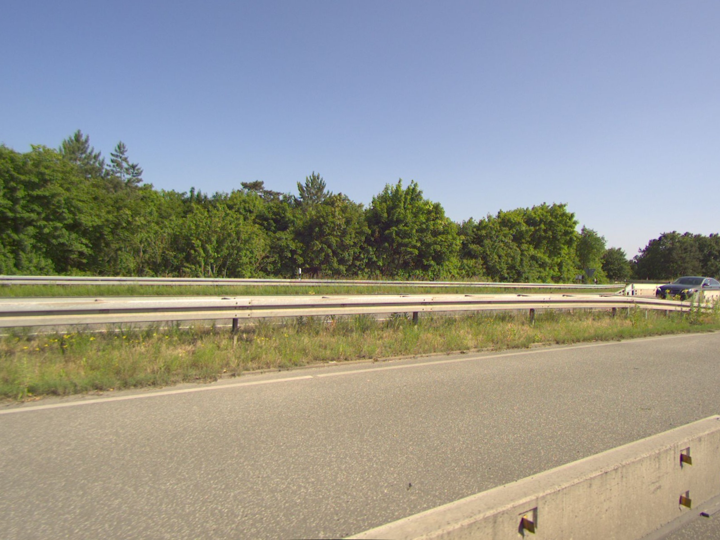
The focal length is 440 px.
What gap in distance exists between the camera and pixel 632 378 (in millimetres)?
6356

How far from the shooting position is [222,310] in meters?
7.09

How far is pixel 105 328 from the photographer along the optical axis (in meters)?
6.72

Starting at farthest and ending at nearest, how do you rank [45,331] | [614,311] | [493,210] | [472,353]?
1. [493,210]
2. [614,311]
3. [472,353]
4. [45,331]

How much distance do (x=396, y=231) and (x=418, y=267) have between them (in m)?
3.55

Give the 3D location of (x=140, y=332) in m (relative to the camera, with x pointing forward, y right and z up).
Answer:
(6.73, -3.41, -0.94)

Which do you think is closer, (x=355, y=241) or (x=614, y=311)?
(x=614, y=311)

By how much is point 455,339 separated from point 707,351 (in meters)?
4.92

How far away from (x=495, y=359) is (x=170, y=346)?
5161 mm

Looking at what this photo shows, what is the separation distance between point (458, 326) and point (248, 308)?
15.2 feet

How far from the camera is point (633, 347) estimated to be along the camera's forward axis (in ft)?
30.4

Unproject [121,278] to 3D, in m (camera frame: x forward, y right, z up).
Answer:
(18.82, -10.33, -0.37)

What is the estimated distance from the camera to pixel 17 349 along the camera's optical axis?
578 cm

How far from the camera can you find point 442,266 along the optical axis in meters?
37.1

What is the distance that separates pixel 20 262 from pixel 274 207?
30.3 m

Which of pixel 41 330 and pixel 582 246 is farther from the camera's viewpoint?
pixel 582 246

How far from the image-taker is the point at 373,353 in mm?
7400

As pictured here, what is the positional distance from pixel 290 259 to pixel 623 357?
24.6 meters

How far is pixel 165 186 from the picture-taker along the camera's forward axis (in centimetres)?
5330

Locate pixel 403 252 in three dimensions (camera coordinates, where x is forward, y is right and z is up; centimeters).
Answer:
(4265, 411, 161)

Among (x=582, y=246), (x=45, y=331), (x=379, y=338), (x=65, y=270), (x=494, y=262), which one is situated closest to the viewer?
(x=45, y=331)

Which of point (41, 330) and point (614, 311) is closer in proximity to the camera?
point (41, 330)

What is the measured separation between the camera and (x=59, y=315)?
19.2ft
